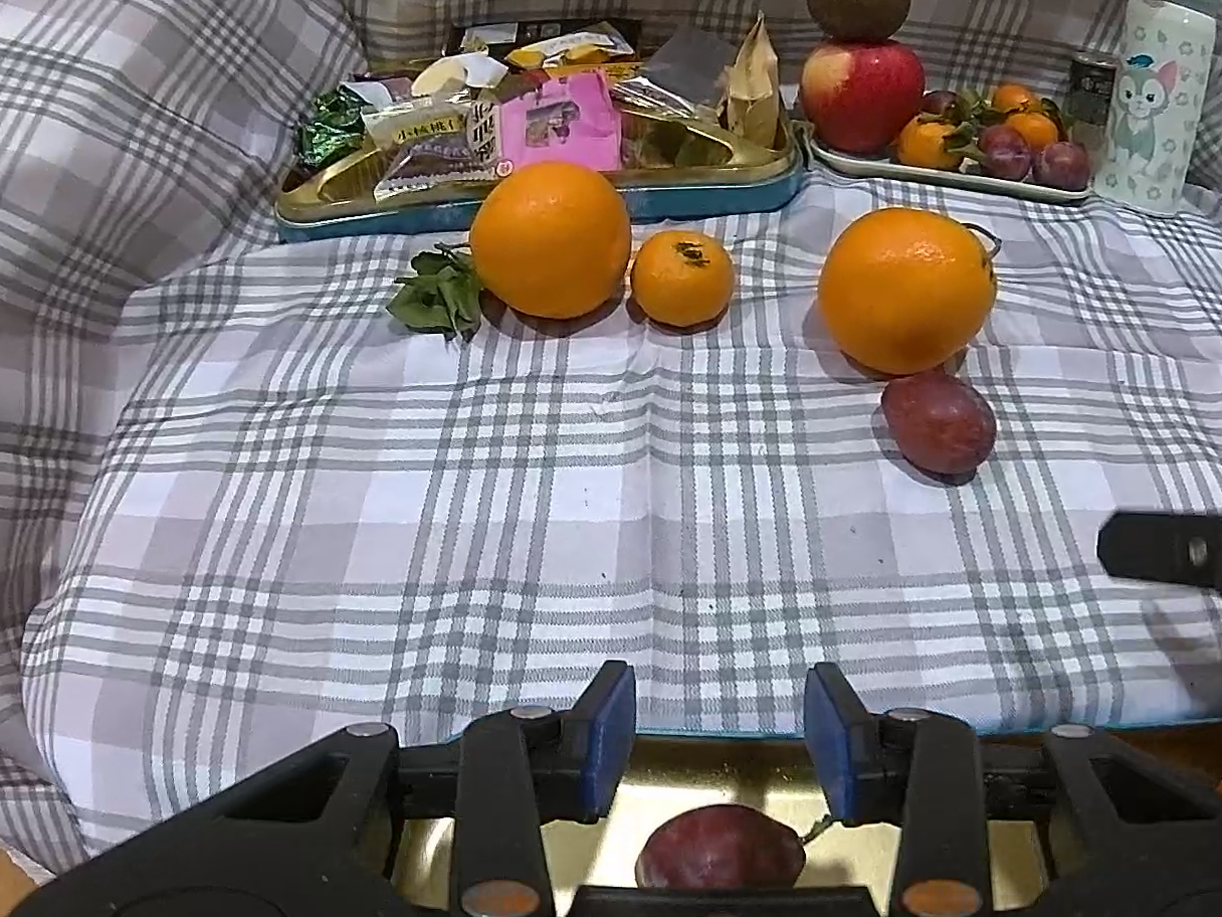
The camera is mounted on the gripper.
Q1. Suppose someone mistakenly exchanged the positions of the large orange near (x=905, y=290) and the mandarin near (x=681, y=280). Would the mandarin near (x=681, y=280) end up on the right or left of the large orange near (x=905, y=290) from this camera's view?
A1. right

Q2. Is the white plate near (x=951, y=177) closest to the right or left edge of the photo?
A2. right

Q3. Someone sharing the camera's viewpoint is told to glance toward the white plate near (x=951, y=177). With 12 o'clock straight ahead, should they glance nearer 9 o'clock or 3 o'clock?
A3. 3 o'clock

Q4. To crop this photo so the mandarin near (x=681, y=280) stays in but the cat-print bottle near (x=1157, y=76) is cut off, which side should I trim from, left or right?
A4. right

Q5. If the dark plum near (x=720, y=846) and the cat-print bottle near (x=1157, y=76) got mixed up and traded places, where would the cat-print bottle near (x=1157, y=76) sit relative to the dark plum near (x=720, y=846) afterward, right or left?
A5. left

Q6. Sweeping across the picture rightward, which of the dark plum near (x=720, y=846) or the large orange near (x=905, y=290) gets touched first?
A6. the dark plum

